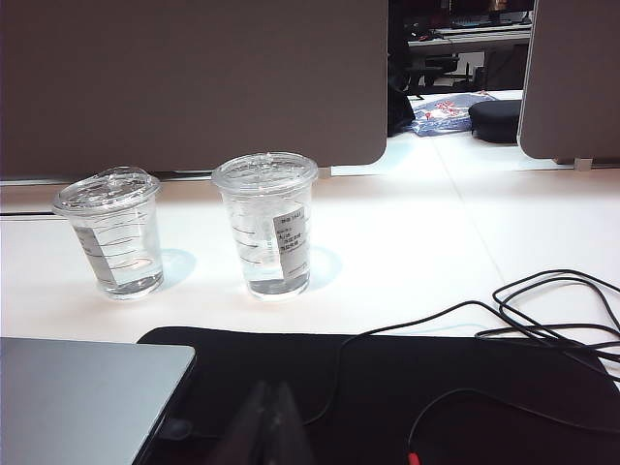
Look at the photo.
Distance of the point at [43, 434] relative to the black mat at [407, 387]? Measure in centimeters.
23.4 cm
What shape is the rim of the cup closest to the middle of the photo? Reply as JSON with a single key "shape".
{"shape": "round"}
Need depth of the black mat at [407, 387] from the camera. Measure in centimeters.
30.8 cm
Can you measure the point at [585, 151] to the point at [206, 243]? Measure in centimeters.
57.8 cm
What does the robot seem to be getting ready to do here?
Possibly handling the cups
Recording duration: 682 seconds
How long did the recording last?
The recording lasted 682 seconds.
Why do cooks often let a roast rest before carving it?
Resting helps the meat hold on to its juices when it is cut.
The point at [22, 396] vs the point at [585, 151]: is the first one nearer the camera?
Yes
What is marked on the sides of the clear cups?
The cups have printed labels and horizontal lines around their sides.
